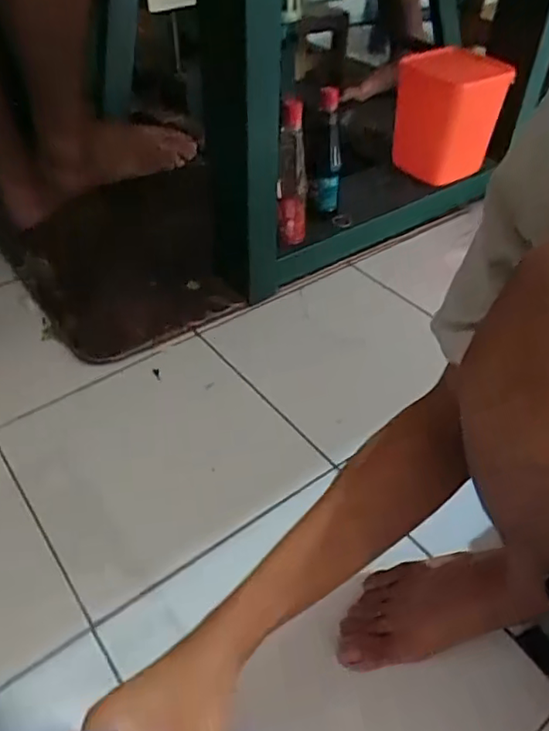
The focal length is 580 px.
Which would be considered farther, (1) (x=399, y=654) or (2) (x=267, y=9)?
(2) (x=267, y=9)

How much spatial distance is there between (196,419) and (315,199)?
38.7cm

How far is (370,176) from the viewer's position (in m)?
1.025

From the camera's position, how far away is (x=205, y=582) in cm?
56.0

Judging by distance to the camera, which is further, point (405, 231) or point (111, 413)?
point (405, 231)

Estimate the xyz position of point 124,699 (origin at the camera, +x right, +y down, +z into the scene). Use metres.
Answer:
(-0.089, 0.199, 0.347)

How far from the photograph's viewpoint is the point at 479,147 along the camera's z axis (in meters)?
0.987

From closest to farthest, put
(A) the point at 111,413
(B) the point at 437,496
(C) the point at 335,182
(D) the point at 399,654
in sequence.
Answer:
(B) the point at 437,496, (D) the point at 399,654, (A) the point at 111,413, (C) the point at 335,182

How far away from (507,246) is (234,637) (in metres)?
0.286

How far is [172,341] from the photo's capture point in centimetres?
81.4

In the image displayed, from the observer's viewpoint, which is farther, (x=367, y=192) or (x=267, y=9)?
(x=367, y=192)

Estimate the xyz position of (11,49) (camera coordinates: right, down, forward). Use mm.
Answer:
(-359, -432, 798)

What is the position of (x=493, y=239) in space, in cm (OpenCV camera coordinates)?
(11.5, -6.6, 30.6)

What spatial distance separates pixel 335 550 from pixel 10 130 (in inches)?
37.42

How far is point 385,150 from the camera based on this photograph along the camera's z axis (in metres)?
1.026

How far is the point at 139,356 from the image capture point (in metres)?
0.789

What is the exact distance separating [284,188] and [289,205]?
0.030 metres

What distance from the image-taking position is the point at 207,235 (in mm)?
1137

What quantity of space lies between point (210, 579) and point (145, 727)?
8.78 inches

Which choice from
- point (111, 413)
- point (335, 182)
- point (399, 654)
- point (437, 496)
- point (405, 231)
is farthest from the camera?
point (405, 231)

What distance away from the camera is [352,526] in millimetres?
409

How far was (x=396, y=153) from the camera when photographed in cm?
102.8

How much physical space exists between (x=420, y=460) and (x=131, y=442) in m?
0.399
